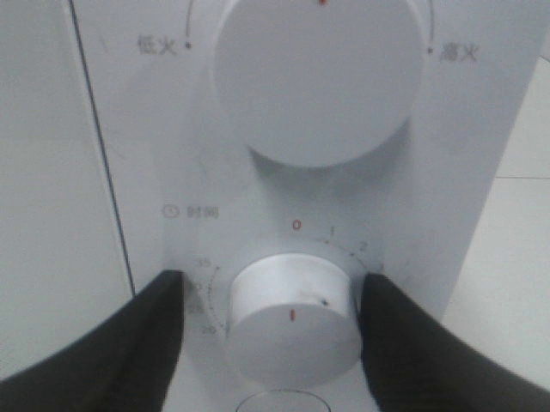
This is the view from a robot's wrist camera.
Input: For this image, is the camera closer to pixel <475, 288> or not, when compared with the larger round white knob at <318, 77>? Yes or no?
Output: no
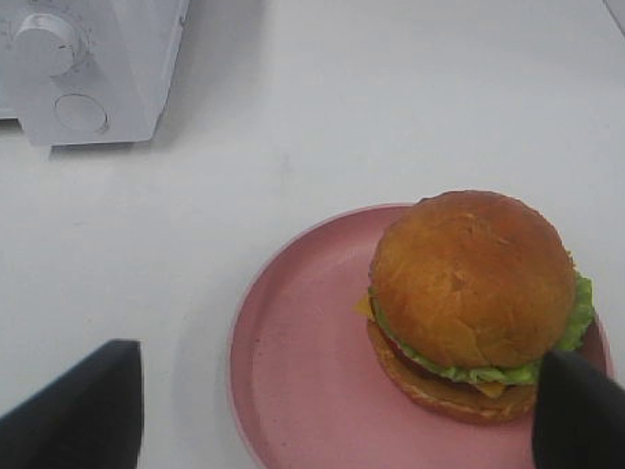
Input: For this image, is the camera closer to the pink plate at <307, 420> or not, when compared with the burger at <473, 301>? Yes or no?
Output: no
